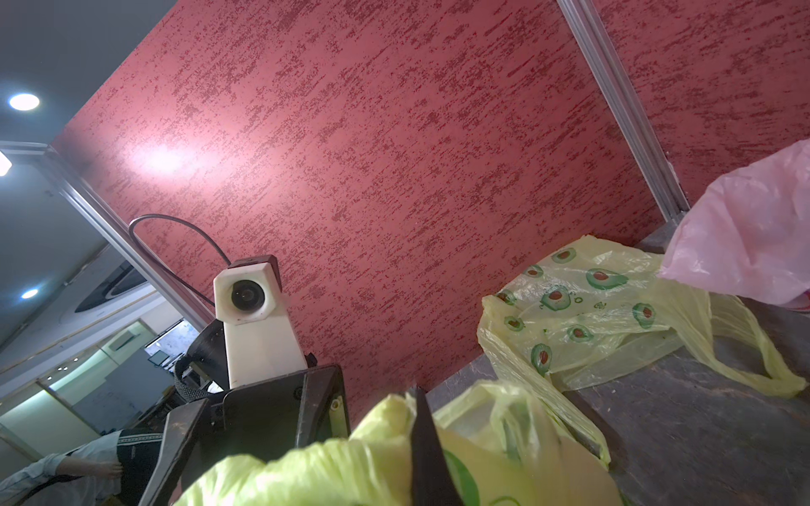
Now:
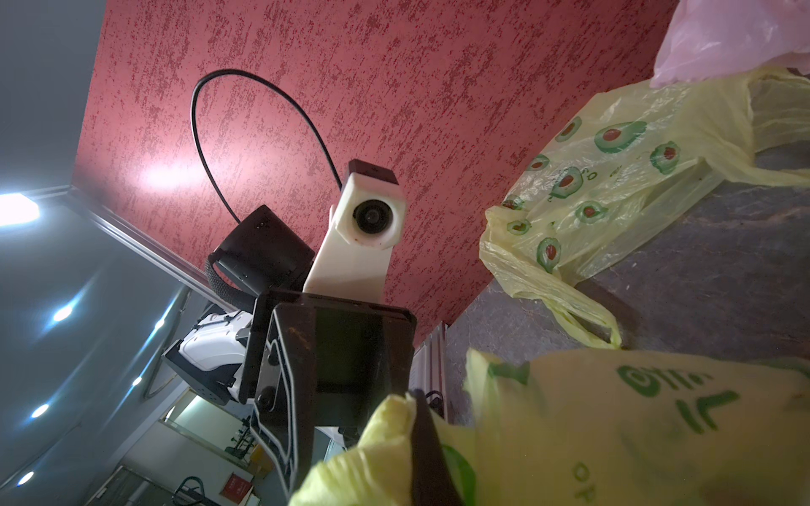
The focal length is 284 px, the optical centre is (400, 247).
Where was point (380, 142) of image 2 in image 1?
[409, 212]
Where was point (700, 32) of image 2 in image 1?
[696, 259]
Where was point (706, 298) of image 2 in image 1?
[671, 439]
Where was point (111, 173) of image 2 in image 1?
[109, 150]
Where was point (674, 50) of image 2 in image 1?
[676, 261]
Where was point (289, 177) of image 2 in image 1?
[312, 215]
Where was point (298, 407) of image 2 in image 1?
moved
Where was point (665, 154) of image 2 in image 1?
[644, 312]
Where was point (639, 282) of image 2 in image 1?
[618, 408]
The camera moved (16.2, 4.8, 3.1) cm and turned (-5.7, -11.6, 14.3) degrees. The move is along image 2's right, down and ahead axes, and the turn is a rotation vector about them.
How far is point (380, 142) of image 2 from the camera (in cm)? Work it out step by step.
Match in image 1: (409, 212)
Lens distortion: small
Without the rotation = (409, 212) rotated by (5.7, 11.6, -14.3) degrees = (455, 173)
Shift in x = 455 - 380 = 75 px
Pixels from centre = 455 - 400 = 55 px
Depth = (focal length * move right - pixels from centre * move ahead) / shift = (284 * 16.2 - 55 * 3.1) / 75 = (4600.8 - 170.5) / 75 = 4430.3 / 75 = 59.1 cm
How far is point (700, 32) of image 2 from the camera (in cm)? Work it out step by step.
Match in image 1: (696, 259)
Lens distortion: small, but non-square pixels can throw off triangulation
Estimated depth ~ 22.8 cm
